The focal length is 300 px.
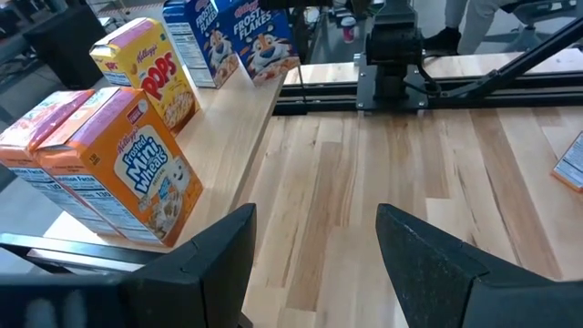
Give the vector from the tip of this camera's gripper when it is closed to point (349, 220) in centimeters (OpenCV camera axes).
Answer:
(7.0, 5.7, 31.2)

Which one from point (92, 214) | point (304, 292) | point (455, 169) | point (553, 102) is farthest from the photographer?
point (553, 102)

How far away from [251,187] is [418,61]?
34.6 centimetres

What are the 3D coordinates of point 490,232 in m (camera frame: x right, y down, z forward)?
(0.250, 0.084, 0.371)

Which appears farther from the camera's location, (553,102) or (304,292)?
(553,102)

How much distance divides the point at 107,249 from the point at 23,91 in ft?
11.961

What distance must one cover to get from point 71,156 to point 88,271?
156mm

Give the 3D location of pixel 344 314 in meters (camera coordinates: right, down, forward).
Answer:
(0.059, 0.171, 0.338)

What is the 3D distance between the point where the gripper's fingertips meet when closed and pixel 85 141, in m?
0.164

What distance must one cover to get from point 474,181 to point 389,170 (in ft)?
0.391

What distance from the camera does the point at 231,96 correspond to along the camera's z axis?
421mm

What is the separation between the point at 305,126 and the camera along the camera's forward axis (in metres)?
0.581

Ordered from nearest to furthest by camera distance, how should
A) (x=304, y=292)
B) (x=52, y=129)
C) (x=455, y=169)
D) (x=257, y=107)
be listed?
(x=52, y=129)
(x=304, y=292)
(x=257, y=107)
(x=455, y=169)

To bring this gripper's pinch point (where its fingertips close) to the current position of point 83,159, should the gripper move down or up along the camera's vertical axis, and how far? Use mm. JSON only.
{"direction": "up", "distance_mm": 23}

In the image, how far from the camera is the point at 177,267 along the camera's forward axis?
61 mm

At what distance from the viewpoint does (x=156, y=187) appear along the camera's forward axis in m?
0.241

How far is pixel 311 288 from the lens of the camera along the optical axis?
36.6 centimetres

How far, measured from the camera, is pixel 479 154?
457mm

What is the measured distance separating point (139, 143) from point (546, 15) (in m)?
2.333

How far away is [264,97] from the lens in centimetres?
40.4

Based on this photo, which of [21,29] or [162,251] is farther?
[21,29]

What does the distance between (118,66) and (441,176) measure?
441 mm

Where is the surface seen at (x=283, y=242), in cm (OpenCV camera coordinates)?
(-1.4, 10.7, 41.6)

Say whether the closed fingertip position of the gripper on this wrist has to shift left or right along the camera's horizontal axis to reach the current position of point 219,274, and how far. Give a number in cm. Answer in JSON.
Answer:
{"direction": "left", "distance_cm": 2.7}

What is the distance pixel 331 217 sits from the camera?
43.0 centimetres

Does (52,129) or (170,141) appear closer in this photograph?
(52,129)

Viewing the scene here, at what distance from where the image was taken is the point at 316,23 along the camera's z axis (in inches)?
101.31
